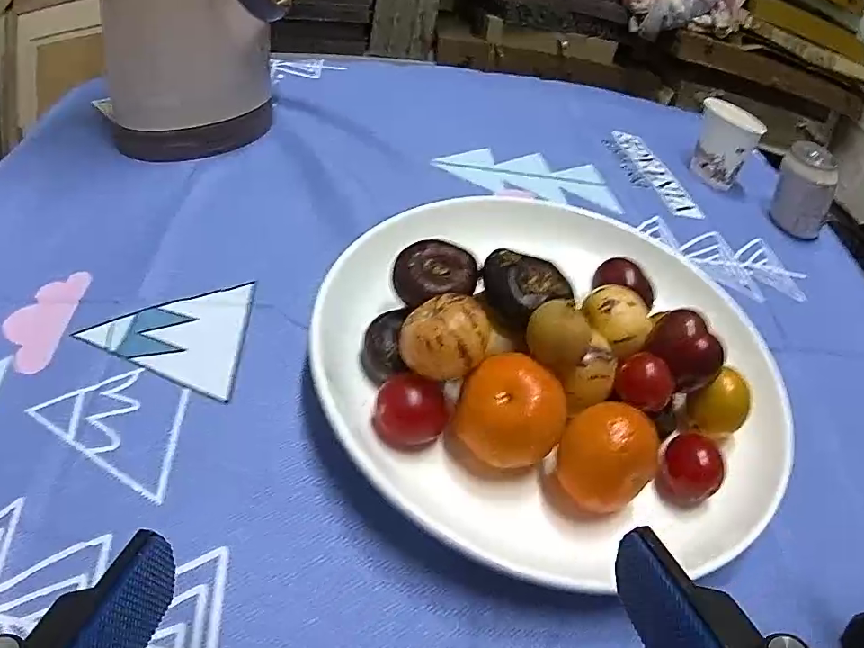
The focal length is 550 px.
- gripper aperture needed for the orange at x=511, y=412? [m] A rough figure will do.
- 0.05 metres.
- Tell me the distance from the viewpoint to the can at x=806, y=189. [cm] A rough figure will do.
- 42 centimetres.
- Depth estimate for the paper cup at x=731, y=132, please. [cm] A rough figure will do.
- 45 centimetres.
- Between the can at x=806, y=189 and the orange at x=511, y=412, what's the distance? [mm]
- 463 millimetres.
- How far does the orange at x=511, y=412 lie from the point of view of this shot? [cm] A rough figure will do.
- 22 centimetres.
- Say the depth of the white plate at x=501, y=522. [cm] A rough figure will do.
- 22 centimetres.
